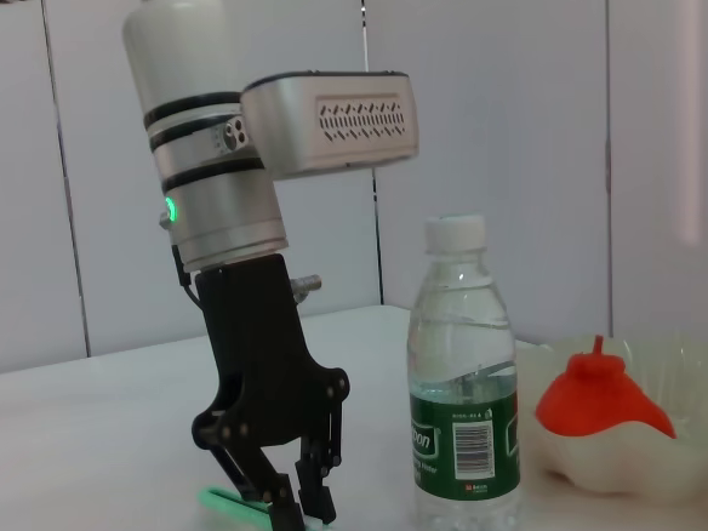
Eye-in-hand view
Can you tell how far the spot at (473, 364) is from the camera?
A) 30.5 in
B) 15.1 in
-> B) 15.1 in
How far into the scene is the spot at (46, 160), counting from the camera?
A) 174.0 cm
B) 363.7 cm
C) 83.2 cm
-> C) 83.2 cm
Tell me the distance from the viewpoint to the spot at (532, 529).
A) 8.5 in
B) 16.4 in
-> B) 16.4 in
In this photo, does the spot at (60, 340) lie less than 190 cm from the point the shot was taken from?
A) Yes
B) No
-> A) Yes
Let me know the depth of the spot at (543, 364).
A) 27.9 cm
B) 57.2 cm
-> B) 57.2 cm
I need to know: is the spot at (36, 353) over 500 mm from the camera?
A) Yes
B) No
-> A) Yes
